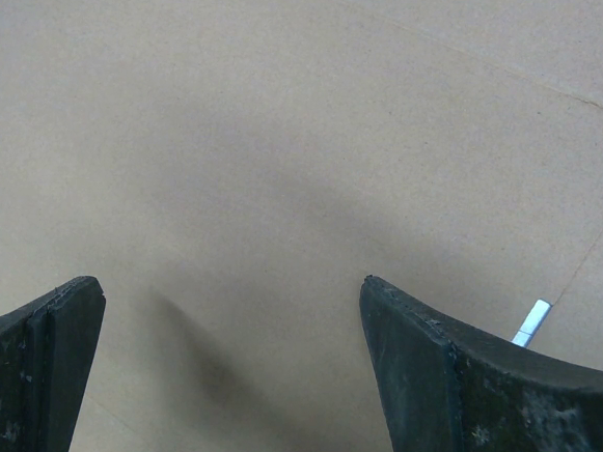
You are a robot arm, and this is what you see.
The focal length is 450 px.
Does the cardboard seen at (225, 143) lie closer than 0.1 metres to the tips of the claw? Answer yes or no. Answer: yes
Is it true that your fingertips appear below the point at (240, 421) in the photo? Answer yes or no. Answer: no
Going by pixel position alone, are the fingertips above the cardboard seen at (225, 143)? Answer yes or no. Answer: no
